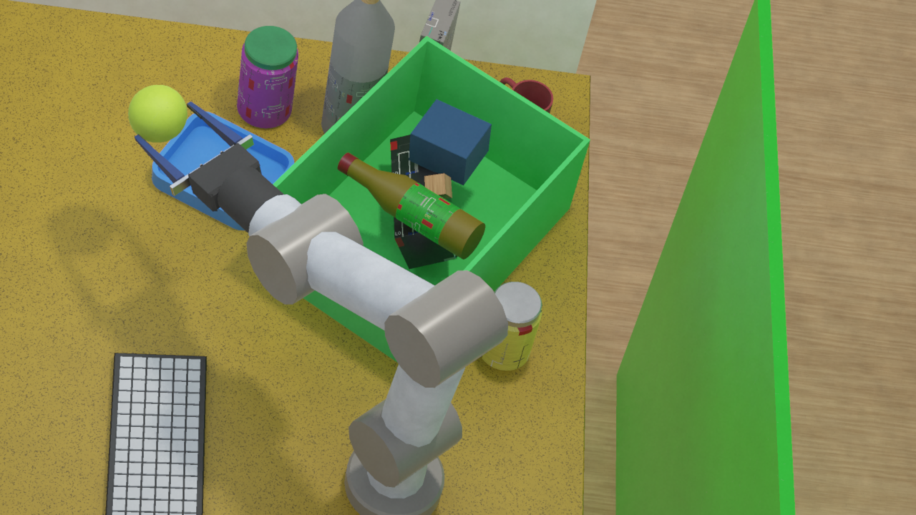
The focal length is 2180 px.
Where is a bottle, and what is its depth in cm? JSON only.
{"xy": [418, 207], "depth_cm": 309.7}
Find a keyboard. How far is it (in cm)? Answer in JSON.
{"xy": [157, 435], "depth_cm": 299.8}
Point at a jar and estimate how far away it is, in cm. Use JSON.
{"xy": [520, 325], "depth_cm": 306.1}
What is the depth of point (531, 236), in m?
3.236
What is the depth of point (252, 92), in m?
3.287
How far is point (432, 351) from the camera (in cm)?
260.0
